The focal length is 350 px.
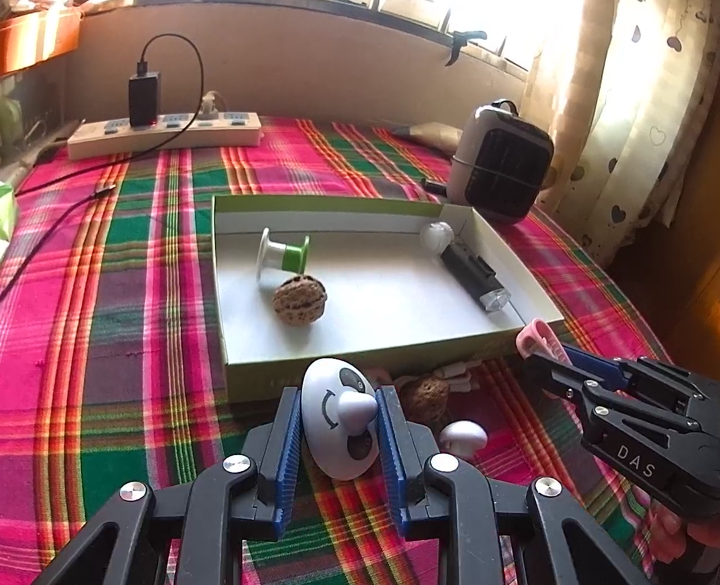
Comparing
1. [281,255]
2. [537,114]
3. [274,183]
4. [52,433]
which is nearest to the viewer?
[52,433]

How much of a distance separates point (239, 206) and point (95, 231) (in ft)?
0.413

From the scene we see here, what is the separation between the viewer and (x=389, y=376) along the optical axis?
0.602 ft

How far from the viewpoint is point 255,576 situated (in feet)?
0.341

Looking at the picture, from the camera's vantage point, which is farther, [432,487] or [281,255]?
[281,255]

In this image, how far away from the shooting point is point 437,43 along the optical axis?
509mm

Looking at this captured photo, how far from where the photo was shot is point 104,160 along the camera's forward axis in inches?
11.96

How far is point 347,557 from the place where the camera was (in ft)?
0.396

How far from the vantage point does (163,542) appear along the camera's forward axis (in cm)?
5.5

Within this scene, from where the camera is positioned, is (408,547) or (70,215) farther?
(70,215)

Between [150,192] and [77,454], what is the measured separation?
24.5cm

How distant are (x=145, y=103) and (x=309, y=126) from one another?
0.257 m

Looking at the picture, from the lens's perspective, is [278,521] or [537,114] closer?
[278,521]

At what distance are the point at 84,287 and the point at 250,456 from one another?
0.192 meters

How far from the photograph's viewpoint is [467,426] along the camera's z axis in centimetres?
16.2

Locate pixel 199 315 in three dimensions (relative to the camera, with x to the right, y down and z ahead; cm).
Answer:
(-9.6, 1.3, 19.3)

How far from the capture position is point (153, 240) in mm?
228

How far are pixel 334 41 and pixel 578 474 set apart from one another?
64.9 cm

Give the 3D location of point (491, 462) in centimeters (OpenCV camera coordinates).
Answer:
(7.8, 9.7, 17.4)

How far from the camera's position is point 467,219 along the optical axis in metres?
0.328

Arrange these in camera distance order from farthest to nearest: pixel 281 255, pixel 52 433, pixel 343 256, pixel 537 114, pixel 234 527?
1. pixel 537 114
2. pixel 343 256
3. pixel 281 255
4. pixel 52 433
5. pixel 234 527

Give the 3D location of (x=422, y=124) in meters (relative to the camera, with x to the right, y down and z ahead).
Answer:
(0.115, -0.302, 0.563)

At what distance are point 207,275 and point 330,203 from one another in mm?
111
